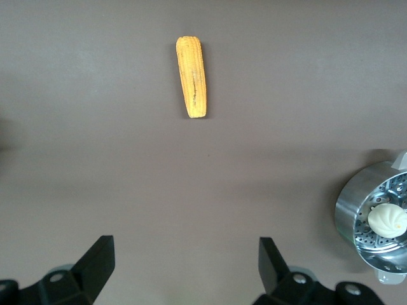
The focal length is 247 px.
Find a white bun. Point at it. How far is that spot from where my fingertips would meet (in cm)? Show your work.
Where the fingertips would meet: pixel (189, 243), depth: about 16.4 cm
White bun: pixel (388, 219), depth: about 55.1 cm
Ahead = object depth - fingertip depth = 55.1 - 16.4 = 38.7 cm
Right of the fingertips: about 42.5 cm
Down from the fingertips: about 9.0 cm
Total distance = sqrt(ahead^2 + right^2 + down^2) = sqrt(38.7^2 + 42.5^2 + 9.0^2) = 58.2 cm
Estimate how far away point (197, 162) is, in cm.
55.3
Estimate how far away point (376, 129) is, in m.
0.54
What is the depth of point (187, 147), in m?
0.55
